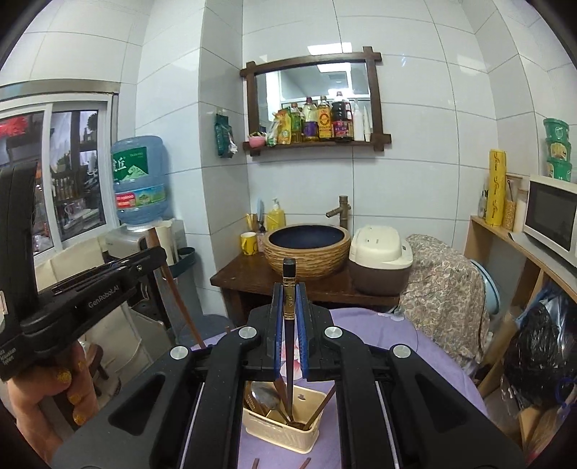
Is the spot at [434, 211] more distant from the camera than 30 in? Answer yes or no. yes
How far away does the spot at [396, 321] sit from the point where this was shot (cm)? approximately 55.8 cm
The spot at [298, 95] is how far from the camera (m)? approximately 1.019 m
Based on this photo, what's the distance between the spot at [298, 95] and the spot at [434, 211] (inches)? approximately 37.1 in
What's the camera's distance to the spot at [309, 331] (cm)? approximately 8.0 cm
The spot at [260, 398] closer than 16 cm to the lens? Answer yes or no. no
